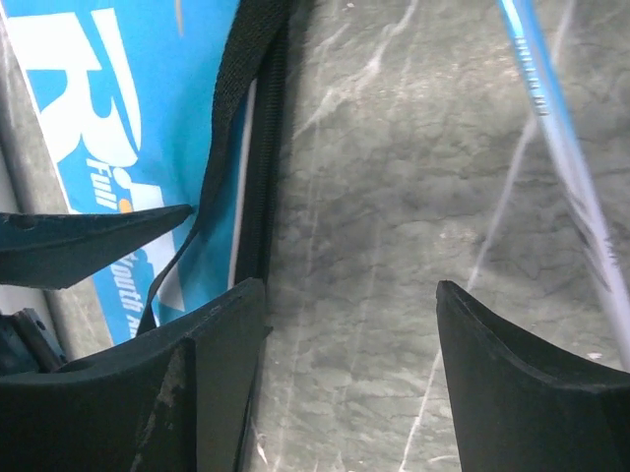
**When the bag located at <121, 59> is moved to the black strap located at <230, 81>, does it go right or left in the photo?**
right

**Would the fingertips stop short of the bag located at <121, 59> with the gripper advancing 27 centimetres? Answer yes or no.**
no

